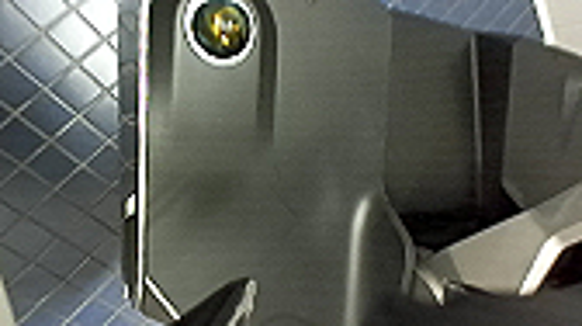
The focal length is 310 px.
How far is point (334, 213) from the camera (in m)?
0.294
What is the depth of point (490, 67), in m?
0.409
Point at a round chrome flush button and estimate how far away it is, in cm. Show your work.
Pixel: (219, 19)
Endpoints: (188, 32), (254, 32)
Apparent size = 254 − 188 = 66 px
Real size ≈ 4.8 cm
Depth = focal length × real size / apparent size = 310 × 4.8 / 66 = 22.5 cm
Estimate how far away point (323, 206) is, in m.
0.289
